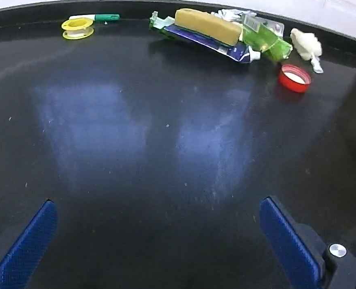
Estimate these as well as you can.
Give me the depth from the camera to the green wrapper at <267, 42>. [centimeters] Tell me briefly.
It's 36.5 cm away.

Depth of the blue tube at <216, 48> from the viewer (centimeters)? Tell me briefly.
34.4 cm or so.

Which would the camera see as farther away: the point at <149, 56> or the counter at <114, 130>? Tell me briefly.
The point at <149, 56> is more distant.

